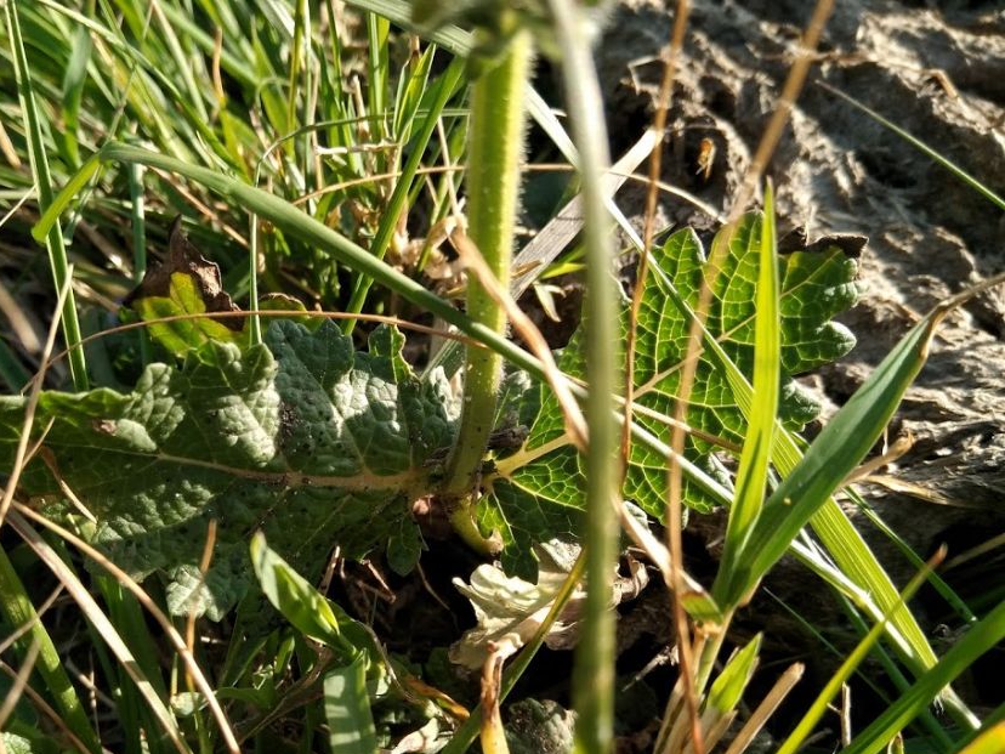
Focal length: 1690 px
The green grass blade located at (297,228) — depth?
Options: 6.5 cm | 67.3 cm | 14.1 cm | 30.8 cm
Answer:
30.8 cm
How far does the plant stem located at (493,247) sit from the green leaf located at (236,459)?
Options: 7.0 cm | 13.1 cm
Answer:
7.0 cm
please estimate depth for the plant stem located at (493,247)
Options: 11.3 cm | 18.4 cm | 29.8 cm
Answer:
29.8 cm
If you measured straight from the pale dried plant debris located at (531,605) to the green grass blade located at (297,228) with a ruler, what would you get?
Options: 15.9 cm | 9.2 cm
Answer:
9.2 cm
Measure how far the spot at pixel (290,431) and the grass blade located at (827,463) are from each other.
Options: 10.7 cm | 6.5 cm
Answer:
10.7 cm
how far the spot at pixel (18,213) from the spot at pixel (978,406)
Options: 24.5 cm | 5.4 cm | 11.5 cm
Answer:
24.5 cm
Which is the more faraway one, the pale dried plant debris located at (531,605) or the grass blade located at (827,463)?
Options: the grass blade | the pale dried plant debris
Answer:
the pale dried plant debris
